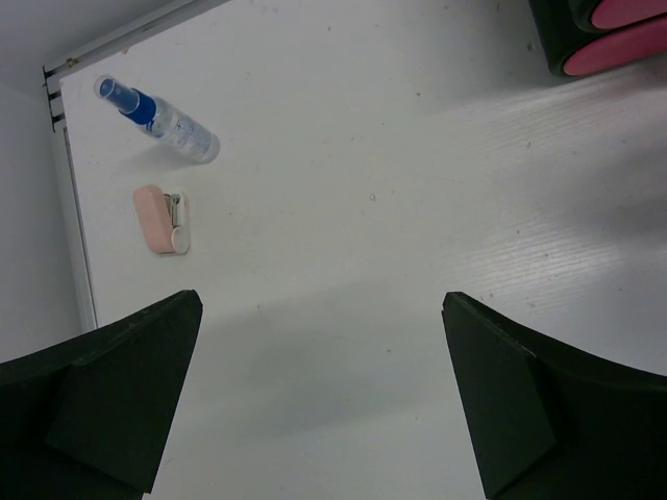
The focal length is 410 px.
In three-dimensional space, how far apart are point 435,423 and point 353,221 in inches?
7.1 in

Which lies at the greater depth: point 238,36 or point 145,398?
point 238,36

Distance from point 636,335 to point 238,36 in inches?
17.1 in

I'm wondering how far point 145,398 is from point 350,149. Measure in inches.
11.6 in

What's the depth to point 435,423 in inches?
12.9 in

